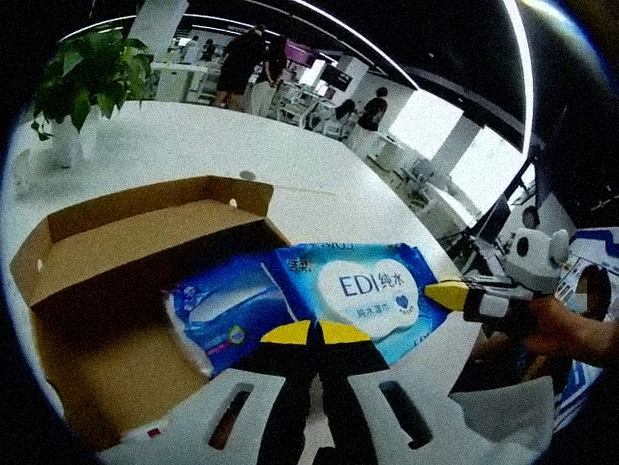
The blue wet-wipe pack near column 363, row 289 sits 15 cm from the camera.
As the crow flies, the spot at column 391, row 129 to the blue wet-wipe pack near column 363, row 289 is 629 cm.
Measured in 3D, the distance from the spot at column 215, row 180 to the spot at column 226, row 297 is 20 cm.
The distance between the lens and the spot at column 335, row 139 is 338 cm.
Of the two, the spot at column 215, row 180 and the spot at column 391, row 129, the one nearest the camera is the spot at column 215, row 180.
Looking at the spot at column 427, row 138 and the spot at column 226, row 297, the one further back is the spot at column 427, row 138.
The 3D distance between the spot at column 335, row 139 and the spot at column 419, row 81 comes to 369 cm.
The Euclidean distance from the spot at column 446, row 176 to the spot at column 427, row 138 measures 139 cm.
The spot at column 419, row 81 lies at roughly 408 cm from the camera.
